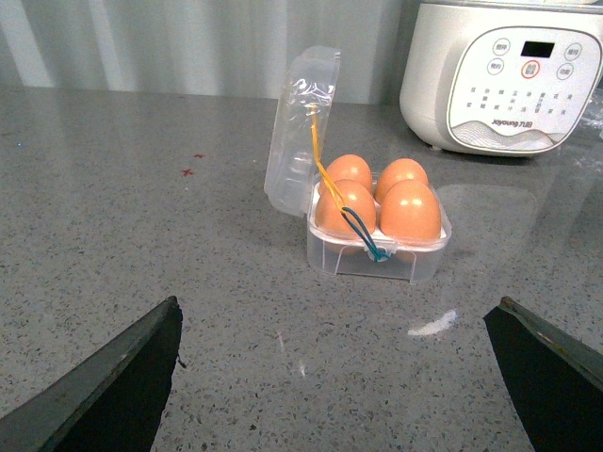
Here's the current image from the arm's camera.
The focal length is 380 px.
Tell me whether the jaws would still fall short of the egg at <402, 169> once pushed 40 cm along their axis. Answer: no
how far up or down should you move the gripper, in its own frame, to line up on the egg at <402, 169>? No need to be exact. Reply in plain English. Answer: Move 3 cm down.
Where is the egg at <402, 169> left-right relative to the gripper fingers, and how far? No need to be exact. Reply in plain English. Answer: 7 cm to the right, roughly.
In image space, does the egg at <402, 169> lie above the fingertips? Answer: Yes.
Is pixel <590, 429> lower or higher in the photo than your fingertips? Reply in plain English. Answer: In the photo, pixel <590, 429> appears lower than the fingertips.
